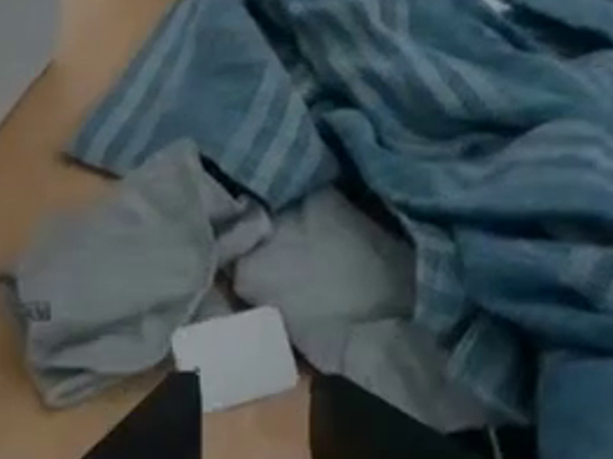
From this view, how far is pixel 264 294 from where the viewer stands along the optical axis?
31.9cm

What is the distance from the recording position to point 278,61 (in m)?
0.389

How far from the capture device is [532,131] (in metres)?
0.344

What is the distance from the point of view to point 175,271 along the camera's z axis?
0.307 metres

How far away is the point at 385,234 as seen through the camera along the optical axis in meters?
0.352

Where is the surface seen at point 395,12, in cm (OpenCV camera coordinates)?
(4.2, -10.7, 39.3)

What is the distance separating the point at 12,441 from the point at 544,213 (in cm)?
21.8

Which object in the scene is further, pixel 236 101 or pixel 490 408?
pixel 236 101

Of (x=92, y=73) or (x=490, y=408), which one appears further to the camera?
(x=92, y=73)

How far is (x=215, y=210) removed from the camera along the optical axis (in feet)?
1.071

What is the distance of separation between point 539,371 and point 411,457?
21.6cm

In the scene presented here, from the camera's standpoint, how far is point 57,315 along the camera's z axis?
28.2 cm

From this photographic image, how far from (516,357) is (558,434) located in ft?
0.136

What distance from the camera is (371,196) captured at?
36.9cm

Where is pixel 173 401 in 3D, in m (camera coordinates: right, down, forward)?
(-0.017, 0.022, 0.092)

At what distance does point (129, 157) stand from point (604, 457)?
237mm

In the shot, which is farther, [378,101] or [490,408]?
[378,101]
